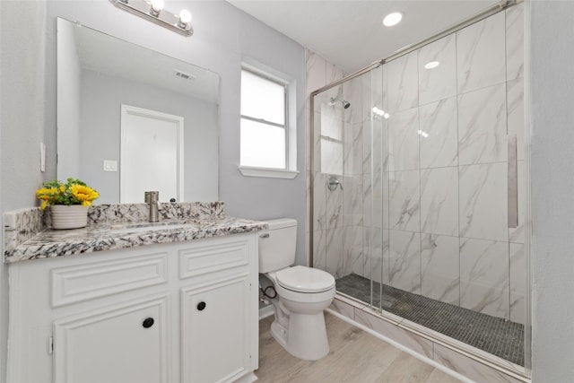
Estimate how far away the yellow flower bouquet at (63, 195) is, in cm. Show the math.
Edges: (35, 195), (98, 192)
Real span ≈ 28.6 cm
Apparent span = √((98 − 35)² + (195 − 192)²) = 63 px
Focal length ≈ 240 px
Distance = focal length × real span / apparent span = 240 × 28.6 / 63 = 109.0 cm
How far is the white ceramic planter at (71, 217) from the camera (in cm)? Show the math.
Edges: (51, 217), (87, 217)
Real span ≈ 16.4 cm
Apparent span = 87 − 51 = 36 px
Distance = focal length × real span / apparent span = 240 × 16.4 / 36 = 109.3 cm
